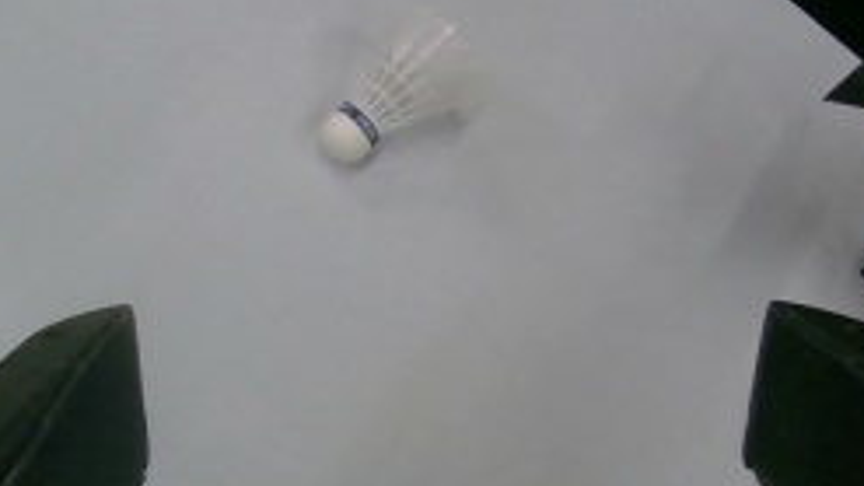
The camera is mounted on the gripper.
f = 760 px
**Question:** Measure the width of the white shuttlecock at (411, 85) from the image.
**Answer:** Roughly 3.7 cm.

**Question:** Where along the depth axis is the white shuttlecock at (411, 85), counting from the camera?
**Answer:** Somewhere near 36.4 cm.

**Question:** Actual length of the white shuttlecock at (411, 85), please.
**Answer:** It measures roughly 8.1 cm.

